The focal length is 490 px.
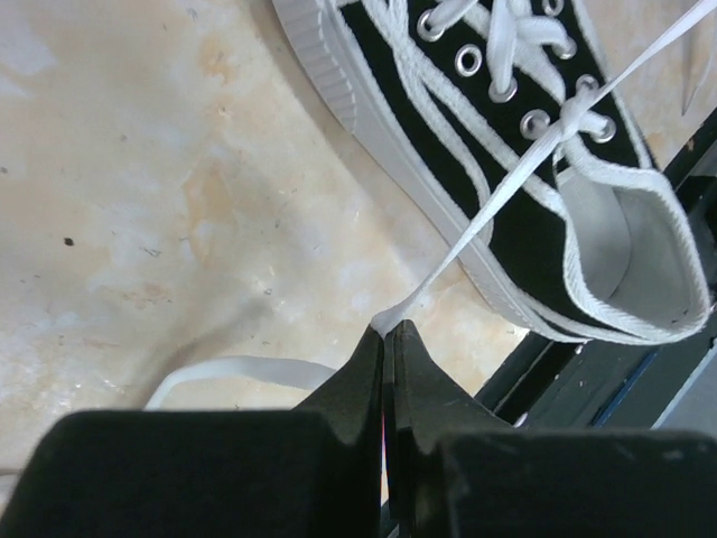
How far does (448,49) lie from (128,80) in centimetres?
10.6

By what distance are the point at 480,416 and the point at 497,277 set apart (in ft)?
0.418

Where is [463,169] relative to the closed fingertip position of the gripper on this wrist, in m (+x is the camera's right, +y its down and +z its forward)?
(0.027, -0.054, 0.020)

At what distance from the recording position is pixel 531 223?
16.8 centimetres

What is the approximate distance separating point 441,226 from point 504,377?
0.120 m

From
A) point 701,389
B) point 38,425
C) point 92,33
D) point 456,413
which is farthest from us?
point 701,389

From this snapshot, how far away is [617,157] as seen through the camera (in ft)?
0.532

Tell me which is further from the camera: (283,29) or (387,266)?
(387,266)

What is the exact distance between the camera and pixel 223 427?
0.111 ft

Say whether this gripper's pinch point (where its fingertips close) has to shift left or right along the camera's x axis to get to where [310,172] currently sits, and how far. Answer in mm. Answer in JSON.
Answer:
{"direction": "left", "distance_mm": 29}

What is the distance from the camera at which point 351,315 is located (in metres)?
0.223

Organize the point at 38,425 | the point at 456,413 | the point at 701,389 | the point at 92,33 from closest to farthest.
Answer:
the point at 456,413 < the point at 92,33 < the point at 38,425 < the point at 701,389

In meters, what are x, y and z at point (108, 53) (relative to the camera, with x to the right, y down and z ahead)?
(-0.080, -0.069, 0.160)

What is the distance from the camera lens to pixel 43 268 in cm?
17.0

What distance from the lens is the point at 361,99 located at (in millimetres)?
168

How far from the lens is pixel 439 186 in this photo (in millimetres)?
179

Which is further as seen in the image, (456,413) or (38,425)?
(38,425)

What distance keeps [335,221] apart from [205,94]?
6.9 centimetres

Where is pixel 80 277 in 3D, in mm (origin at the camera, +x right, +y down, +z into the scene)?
(-97, 3, 175)

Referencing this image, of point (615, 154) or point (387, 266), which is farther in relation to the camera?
point (387, 266)

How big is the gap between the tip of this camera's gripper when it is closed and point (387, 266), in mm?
78

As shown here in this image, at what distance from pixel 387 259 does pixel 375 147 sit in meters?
0.055

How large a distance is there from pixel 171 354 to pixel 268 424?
176mm

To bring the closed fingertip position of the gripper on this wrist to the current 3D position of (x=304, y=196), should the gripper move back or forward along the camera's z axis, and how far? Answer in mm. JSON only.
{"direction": "forward", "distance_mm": 50}

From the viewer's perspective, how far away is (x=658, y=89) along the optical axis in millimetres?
262

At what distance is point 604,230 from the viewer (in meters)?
0.202

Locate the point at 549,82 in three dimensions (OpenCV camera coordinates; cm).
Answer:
(6.2, -6.0, 15.1)
